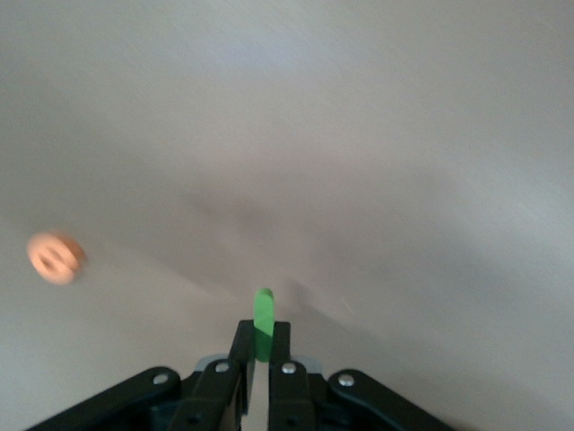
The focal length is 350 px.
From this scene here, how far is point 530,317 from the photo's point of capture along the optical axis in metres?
0.189

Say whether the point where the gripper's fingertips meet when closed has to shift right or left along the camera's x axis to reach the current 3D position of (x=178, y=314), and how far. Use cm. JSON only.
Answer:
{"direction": "left", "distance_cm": 5.6}

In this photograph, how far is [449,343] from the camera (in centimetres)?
19.8

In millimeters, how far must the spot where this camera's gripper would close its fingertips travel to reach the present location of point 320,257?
54

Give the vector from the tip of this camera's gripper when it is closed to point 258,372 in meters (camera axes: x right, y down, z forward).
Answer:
(-0.008, 0.037, 0.052)

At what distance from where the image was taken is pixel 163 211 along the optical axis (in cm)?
19.0

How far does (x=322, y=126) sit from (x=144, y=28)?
9.8 centimetres

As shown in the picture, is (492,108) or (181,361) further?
(181,361)

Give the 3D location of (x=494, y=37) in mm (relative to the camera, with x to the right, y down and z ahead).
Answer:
(92, -80, 154)

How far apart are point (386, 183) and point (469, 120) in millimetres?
48

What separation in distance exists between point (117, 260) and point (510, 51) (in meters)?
0.229

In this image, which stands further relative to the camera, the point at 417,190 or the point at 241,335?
the point at 417,190

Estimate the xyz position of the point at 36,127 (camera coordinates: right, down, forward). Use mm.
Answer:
(-135, -48, 184)

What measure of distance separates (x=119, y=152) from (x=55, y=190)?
0.047m

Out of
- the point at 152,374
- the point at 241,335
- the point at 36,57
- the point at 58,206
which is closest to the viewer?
the point at 152,374

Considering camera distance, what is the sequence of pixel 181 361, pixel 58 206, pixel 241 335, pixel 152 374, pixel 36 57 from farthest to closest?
pixel 181 361, pixel 58 206, pixel 36 57, pixel 241 335, pixel 152 374

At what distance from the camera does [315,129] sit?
0.563ft

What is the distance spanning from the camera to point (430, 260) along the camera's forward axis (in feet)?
0.608

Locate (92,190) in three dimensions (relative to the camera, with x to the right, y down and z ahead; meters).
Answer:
(-0.109, -0.014, 0.191)

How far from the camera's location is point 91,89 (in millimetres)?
176

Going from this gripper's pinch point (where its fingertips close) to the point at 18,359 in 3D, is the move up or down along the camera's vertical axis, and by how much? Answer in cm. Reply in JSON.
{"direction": "down", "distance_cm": 3.5}

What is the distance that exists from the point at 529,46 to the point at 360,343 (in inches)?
6.75

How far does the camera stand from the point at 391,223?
18.1 centimetres

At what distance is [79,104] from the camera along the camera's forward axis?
0.585 feet

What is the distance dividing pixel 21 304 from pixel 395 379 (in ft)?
0.776

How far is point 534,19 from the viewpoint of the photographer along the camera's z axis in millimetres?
150

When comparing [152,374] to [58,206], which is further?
[58,206]
